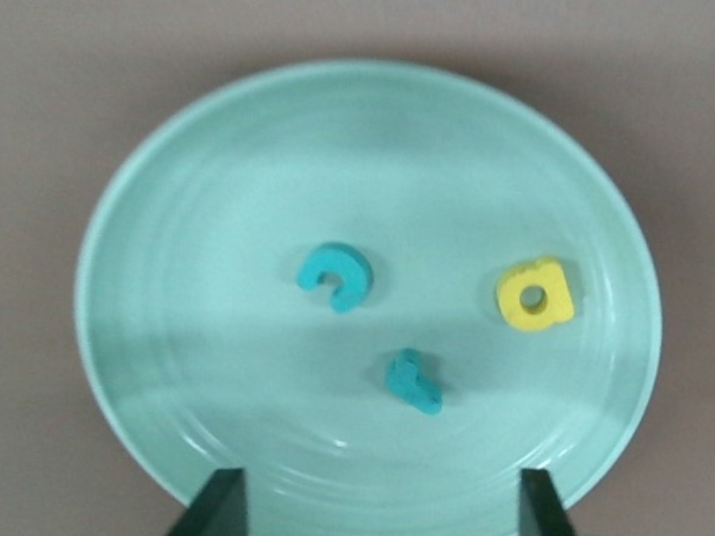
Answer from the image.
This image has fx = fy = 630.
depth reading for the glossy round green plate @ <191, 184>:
21.4 cm
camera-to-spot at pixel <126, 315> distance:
23.0 cm
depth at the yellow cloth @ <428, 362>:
Yellow cloth not found
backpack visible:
N
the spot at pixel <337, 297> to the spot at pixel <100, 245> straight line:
7.9 cm
